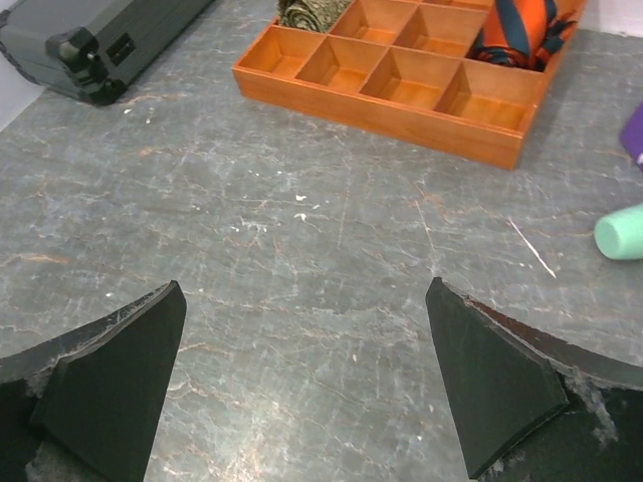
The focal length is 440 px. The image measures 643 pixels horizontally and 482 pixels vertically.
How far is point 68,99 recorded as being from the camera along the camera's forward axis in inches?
25.36

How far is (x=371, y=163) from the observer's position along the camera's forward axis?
1.568 ft

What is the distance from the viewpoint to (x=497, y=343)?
0.10 meters

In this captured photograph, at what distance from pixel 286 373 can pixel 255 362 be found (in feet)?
0.10

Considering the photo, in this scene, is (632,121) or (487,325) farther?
(632,121)

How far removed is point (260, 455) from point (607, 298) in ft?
1.02

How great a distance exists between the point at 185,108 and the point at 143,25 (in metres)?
0.15

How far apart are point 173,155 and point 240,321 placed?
252 millimetres

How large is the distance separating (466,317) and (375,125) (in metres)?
0.40

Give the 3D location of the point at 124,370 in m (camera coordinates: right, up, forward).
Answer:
(-0.046, -0.030, 0.100)

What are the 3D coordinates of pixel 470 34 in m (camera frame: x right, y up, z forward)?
(0.181, 0.251, 0.530)

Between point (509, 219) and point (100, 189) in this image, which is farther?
point (100, 189)

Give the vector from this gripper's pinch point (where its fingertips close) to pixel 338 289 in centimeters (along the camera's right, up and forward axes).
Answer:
(2.1, -2.8, 26.0)

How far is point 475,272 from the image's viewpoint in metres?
0.39

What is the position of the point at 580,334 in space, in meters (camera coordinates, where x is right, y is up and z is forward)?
(0.208, -0.075, 0.352)

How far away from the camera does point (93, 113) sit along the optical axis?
61.5 centimetres

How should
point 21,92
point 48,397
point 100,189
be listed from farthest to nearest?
point 21,92 → point 100,189 → point 48,397

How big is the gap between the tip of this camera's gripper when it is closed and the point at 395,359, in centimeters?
24.3

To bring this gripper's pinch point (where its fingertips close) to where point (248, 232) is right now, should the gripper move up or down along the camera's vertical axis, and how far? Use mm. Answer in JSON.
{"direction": "up", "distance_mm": 26}

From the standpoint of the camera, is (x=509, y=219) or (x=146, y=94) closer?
(x=509, y=219)

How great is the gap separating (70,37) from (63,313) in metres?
0.35

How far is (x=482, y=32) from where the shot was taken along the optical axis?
46.1 cm

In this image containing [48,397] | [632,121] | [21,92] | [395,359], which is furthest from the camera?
[21,92]

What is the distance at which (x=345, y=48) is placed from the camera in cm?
53.0

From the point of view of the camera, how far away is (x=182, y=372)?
0.39m

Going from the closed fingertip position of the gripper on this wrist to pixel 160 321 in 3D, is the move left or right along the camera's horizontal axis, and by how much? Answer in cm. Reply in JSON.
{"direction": "left", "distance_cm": 4.1}

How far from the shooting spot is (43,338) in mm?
439
